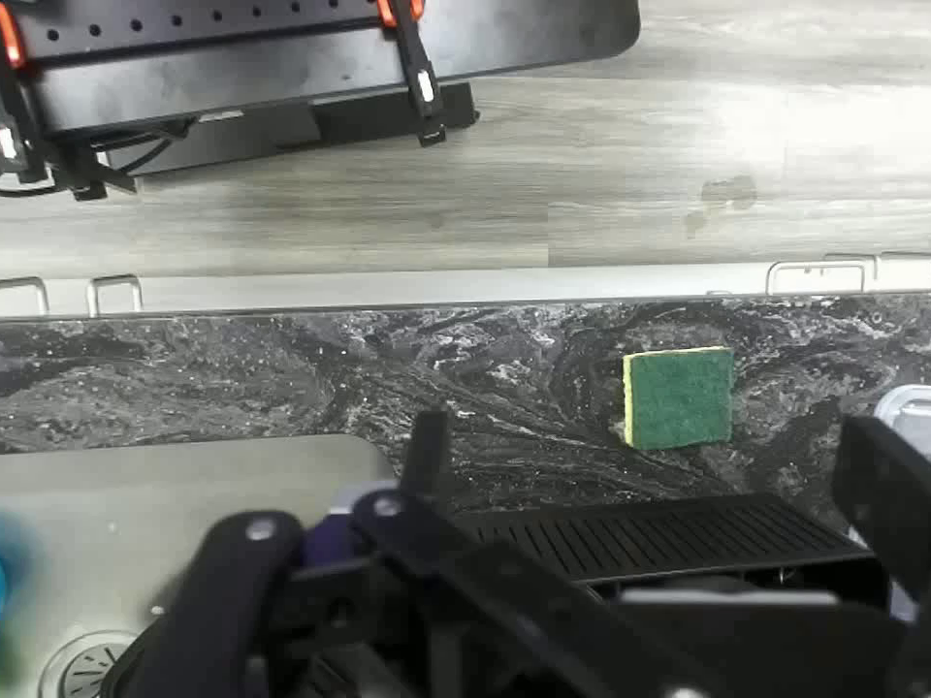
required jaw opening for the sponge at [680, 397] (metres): 0.09
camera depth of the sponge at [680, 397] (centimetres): 54
